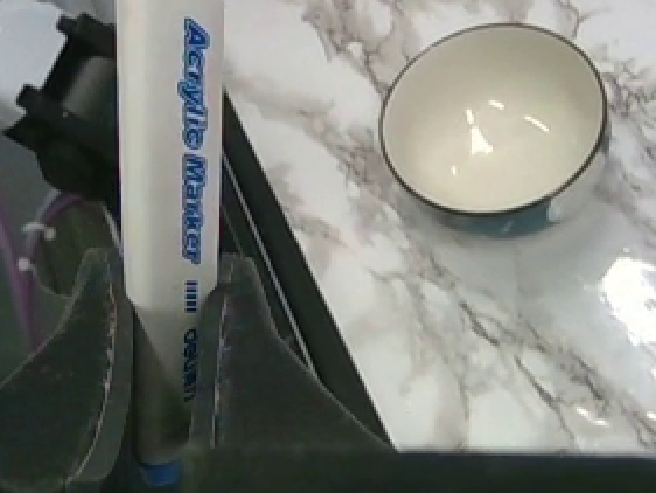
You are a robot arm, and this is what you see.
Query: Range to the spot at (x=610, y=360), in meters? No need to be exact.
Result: approximately 0.47 meters
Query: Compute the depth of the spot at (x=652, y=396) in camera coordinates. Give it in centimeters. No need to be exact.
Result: approximately 46 centimeters
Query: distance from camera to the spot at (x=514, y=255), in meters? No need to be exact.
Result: approximately 0.51 meters
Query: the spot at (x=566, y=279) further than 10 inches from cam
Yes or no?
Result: yes
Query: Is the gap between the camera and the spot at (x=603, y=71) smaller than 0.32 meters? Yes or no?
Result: no
